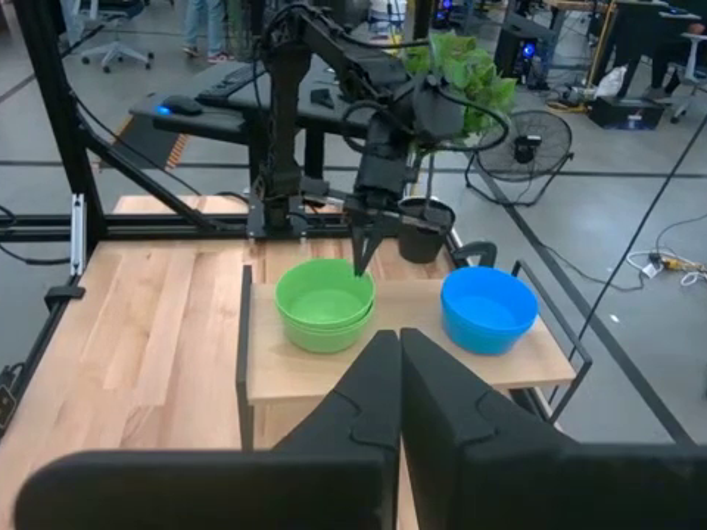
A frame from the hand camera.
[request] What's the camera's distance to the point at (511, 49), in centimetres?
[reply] 495.2 cm.
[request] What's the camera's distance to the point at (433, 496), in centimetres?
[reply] 7.5 cm.
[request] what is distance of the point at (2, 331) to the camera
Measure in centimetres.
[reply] 173.1 cm.
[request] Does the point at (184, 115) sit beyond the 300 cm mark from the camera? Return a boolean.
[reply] False
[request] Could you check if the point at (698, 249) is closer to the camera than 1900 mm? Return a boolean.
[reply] False
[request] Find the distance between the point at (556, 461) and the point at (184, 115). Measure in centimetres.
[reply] 144.0 cm.
